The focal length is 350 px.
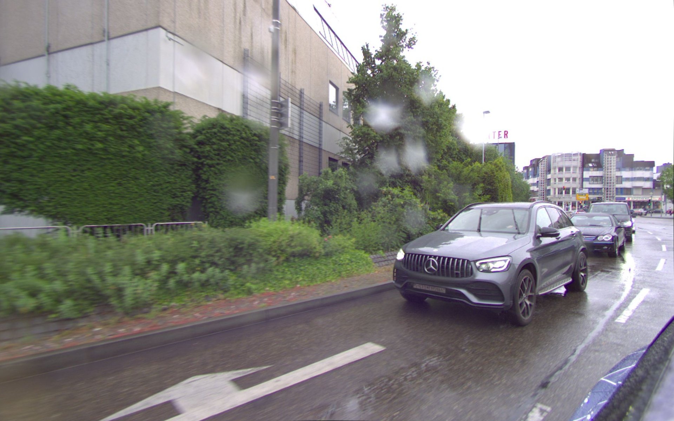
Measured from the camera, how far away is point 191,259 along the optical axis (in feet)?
16.8

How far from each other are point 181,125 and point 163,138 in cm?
155

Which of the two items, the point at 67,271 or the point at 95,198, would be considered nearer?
the point at 67,271

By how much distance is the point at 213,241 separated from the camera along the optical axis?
5.55m

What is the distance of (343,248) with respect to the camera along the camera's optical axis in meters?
7.66

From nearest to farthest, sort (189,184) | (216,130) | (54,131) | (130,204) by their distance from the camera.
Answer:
(54,131), (130,204), (216,130), (189,184)

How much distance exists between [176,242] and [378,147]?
47.3 feet

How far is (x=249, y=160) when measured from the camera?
33.7 ft

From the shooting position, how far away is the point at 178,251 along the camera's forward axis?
509 cm

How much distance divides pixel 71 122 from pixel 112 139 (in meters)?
0.81

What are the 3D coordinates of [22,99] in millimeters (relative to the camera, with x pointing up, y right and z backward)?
(2138, -6417, -7218)

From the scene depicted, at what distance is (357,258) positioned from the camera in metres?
7.59

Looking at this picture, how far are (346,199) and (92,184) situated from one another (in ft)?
30.2

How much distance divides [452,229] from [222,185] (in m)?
6.54

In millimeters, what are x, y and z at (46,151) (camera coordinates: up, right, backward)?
(1116, -5980, -7278)

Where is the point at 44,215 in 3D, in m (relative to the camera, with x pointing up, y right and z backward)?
(-0.19, -6.13, -7.41)

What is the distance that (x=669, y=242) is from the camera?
49.8 ft

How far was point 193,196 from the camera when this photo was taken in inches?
442

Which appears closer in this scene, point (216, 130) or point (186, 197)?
point (216, 130)

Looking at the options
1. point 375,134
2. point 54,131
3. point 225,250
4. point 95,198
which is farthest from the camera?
point 375,134

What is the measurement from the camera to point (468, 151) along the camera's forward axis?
42903 mm

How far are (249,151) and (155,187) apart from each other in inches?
108

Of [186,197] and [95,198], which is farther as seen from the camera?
[186,197]
